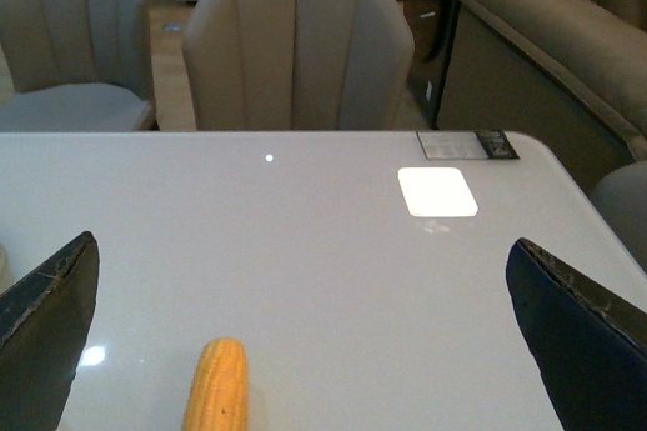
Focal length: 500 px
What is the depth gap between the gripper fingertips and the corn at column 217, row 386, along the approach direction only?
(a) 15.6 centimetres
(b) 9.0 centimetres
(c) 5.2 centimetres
(a)
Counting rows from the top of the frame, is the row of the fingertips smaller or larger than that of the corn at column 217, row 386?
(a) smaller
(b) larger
(a)
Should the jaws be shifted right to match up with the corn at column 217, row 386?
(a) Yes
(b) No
(b)
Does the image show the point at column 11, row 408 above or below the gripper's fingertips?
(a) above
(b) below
(b)
